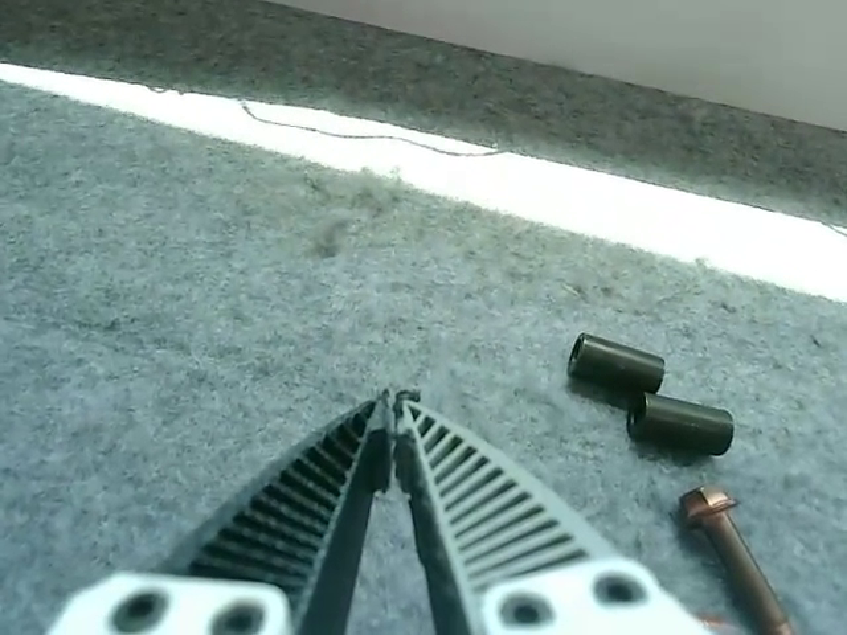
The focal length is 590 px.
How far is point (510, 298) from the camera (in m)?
0.272
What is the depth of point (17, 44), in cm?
34.9
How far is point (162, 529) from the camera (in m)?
0.188
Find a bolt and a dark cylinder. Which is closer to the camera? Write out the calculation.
Bolt: at (704, 506), depth ≈ 20.3 cm
Dark cylinder: at (668, 422), depth ≈ 22.4 cm
Compare the depths: 20.3 < 22.4
Answer: bolt
